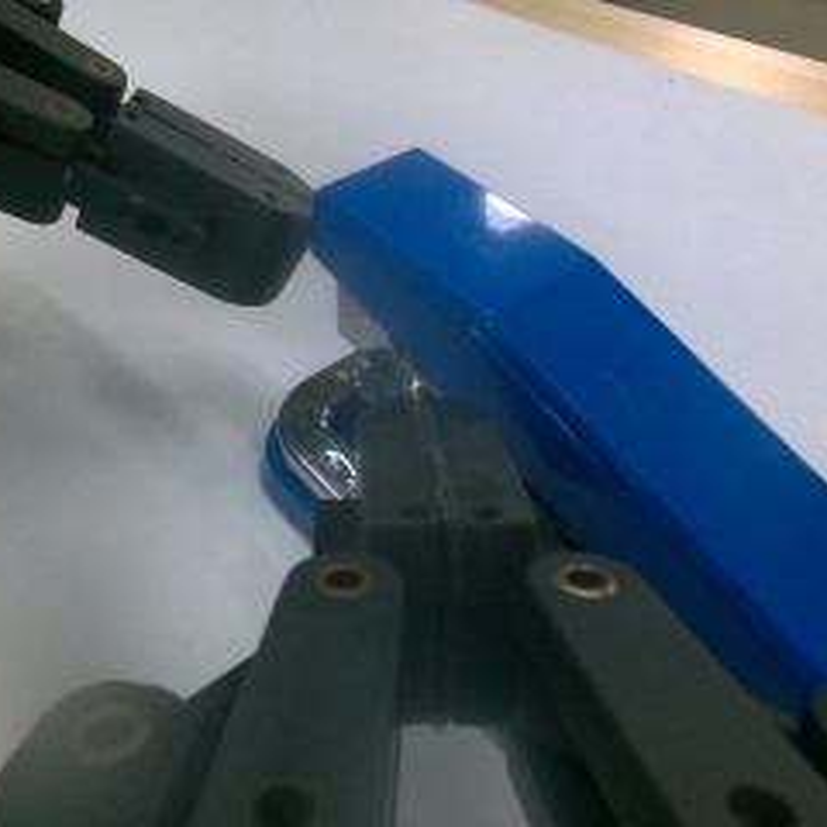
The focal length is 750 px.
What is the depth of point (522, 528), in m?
0.070
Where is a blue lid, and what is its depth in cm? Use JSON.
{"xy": [635, 415], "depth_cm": 9.5}
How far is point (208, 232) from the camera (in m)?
0.132
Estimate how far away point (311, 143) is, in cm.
25.4
